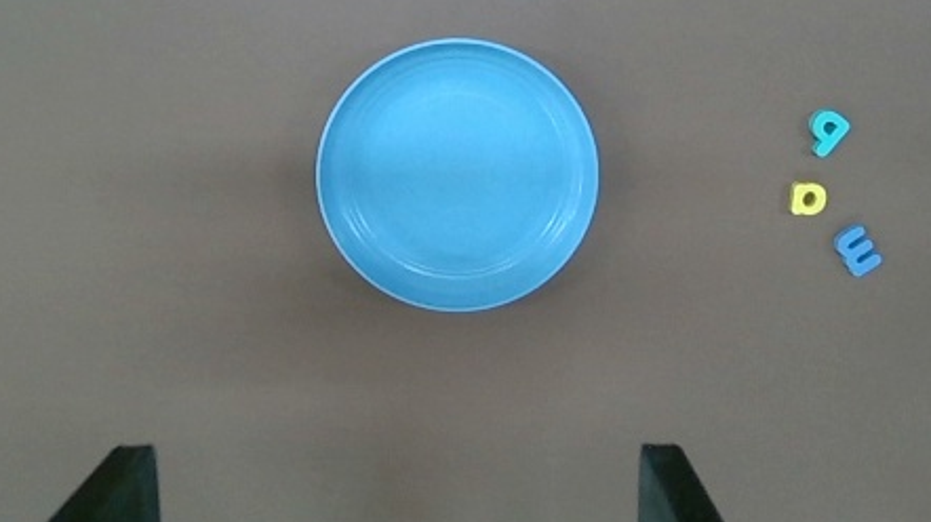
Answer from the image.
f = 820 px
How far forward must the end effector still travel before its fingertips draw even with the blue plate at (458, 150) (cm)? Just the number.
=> 42.9
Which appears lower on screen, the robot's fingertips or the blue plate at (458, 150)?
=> the robot's fingertips
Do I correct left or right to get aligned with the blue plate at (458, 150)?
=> right
